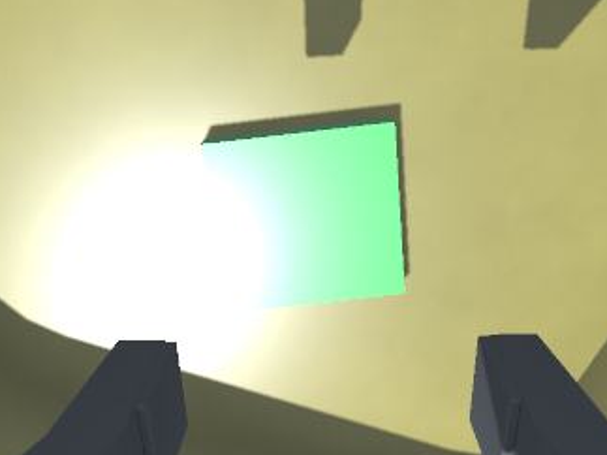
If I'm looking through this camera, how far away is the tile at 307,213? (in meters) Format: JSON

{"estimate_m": 0.205}

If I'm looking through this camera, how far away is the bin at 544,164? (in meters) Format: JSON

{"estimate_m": 0.207}

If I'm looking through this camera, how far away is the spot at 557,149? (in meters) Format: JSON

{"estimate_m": 0.204}

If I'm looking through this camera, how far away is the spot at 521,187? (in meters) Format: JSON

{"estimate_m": 0.210}

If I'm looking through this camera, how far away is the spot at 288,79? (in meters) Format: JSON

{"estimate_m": 0.196}

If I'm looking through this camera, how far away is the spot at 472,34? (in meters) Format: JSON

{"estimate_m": 0.189}

